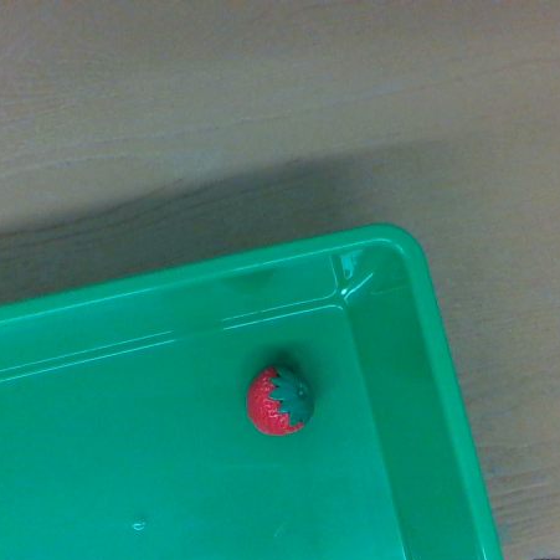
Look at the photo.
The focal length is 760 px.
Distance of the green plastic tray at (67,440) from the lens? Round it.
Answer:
The camera is 52 centimetres from the green plastic tray at (67,440).
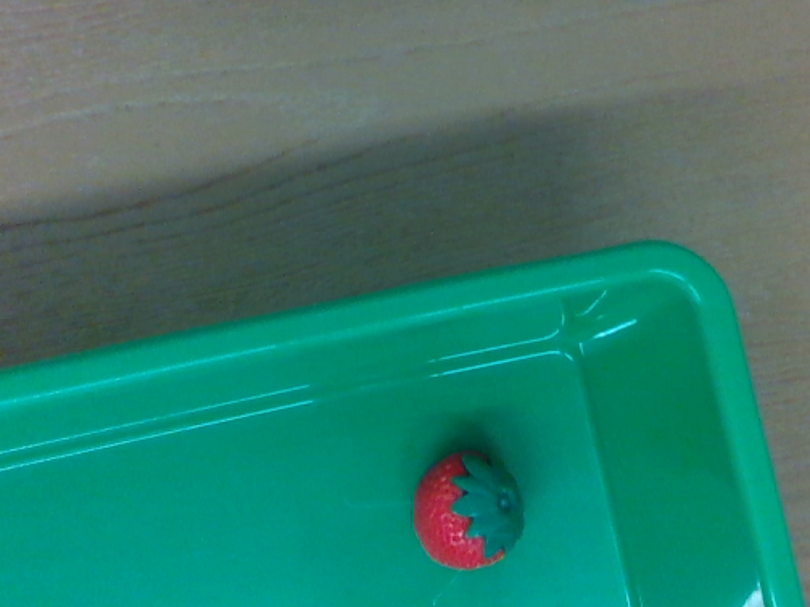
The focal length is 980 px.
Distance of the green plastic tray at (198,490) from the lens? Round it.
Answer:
The camera is 41 centimetres from the green plastic tray at (198,490).
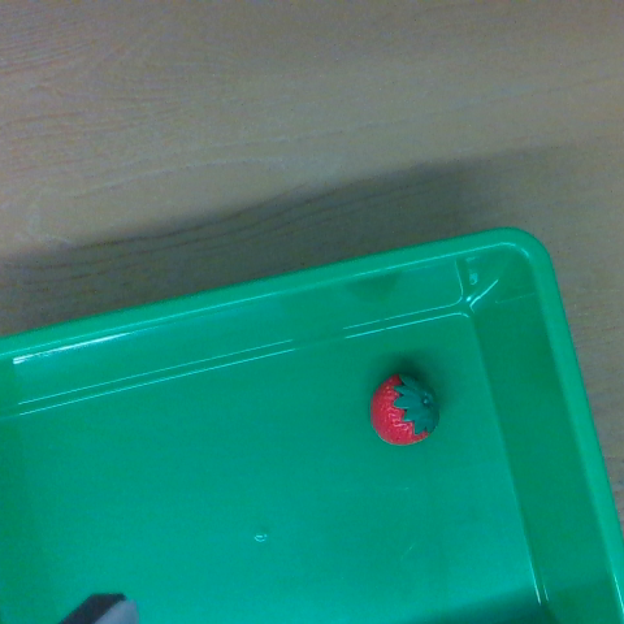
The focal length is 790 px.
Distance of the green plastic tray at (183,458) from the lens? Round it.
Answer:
The camera is 53 centimetres from the green plastic tray at (183,458).
